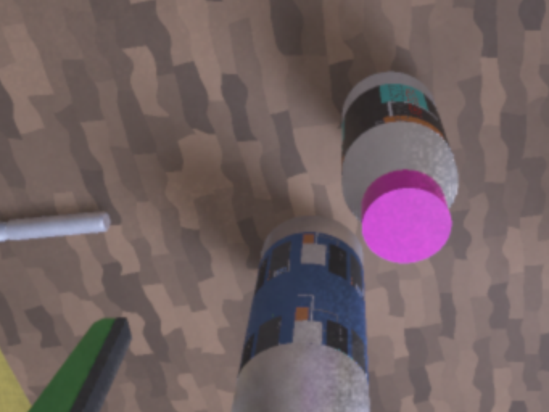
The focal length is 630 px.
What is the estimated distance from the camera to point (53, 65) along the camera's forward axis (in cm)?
28.8

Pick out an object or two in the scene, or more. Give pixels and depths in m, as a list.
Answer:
- bottle (396,168): 0.211 m

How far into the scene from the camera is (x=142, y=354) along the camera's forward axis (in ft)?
1.236

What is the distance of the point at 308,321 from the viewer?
0.251 metres

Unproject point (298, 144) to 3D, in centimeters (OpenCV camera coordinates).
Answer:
(1.2, -2.9, 29.6)

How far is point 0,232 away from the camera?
0.330 meters

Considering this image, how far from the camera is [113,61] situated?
0.285 metres

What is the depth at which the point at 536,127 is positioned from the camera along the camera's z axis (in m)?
0.279

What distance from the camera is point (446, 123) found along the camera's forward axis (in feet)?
0.928

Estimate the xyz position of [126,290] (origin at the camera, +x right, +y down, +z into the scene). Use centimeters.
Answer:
(-7.7, 4.5, 35.2)

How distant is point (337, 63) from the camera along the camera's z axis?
0.898ft
